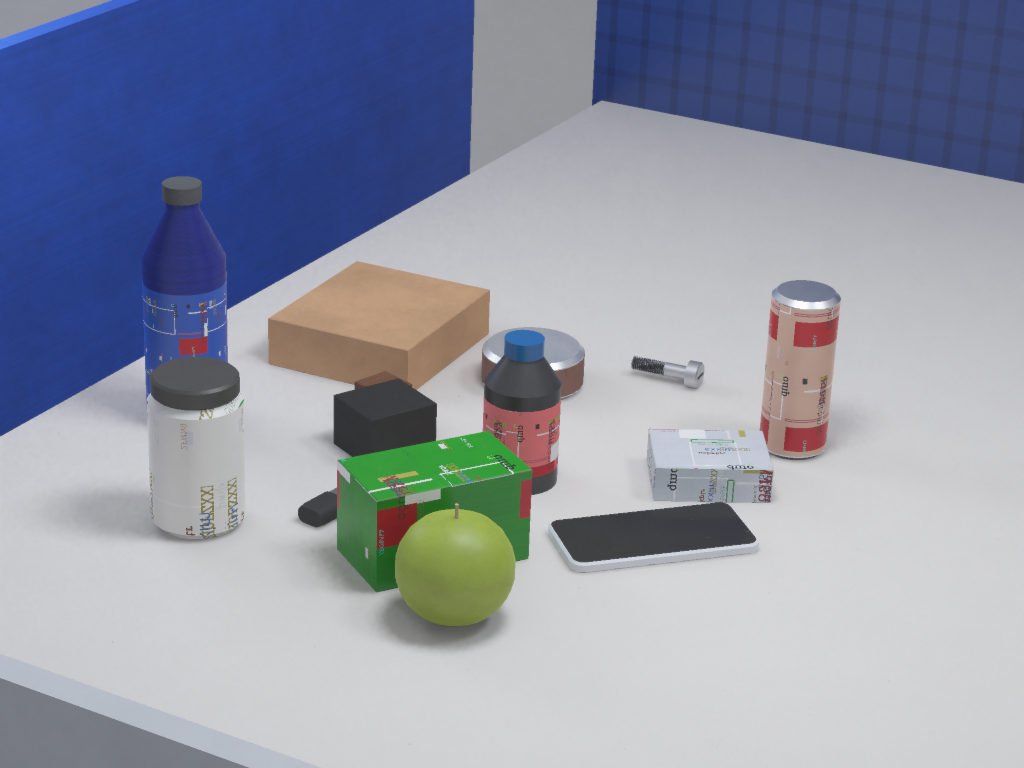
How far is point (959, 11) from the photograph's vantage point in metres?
2.393

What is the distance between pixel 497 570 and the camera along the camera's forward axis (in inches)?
60.19

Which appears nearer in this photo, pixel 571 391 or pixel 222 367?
pixel 222 367

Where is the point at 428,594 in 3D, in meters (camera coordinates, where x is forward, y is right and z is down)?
(1.524, -0.055, 0.139)

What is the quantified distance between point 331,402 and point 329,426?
45 mm

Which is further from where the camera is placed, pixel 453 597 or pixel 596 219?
pixel 596 219

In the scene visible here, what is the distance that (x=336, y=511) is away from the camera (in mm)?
1685

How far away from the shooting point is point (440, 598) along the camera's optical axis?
1.522m

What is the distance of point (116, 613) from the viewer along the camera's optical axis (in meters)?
1.560

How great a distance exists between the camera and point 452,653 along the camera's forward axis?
5.014ft

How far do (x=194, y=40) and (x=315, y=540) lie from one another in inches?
28.67

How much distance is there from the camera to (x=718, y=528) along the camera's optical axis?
66.28 inches

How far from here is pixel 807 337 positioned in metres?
1.761

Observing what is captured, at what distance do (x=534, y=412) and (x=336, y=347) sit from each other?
25.5 centimetres

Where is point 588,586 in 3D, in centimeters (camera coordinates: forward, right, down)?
(161.6, 5.4, 14.2)

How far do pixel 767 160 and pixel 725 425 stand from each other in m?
0.668

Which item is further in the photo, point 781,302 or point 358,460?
point 781,302
